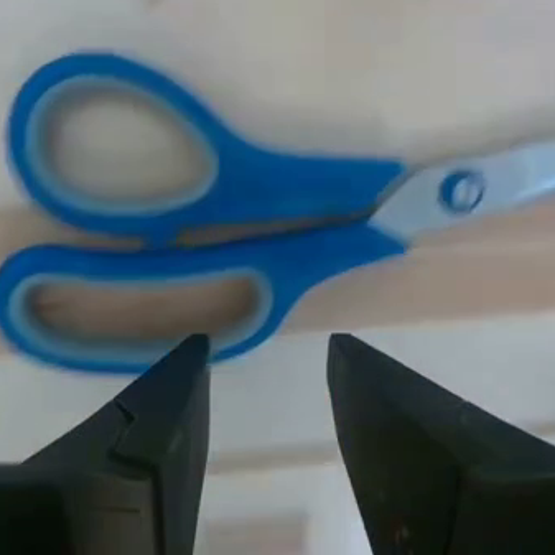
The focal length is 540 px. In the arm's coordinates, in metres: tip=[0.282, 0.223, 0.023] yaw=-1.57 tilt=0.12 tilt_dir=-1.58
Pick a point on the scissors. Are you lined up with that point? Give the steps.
Scissors: pixel (269, 185)
Spot straight below the gripper: (246, 292)
Offset right in the picture ≈ 0.005 m
Offset up in the picture ≈ 0.028 m
Picture right, in the arm's axes = (cos(yaw), sin(yaw)) = (cos(-1.57), sin(-1.57)) = (0.001, -1.000)
Picture up, in the arm's axes = (-sin(yaw), cos(yaw)) = (1.000, 0.001)
Move = offset right × picture right + offset up × picture up = 0.005 × (0.001, -1.000) + 0.028 × (1.000, 0.001) = (0.028, -0.005) m
New position = tip + move = (0.282, 0.223) + (0.028, -0.005) = (0.310, 0.218) m
Distance to move = √(0.028² + (-0.005)²) = 0.028 m
Lined up (within 0.02 m)? 0.028 ≥ 0.02, so no
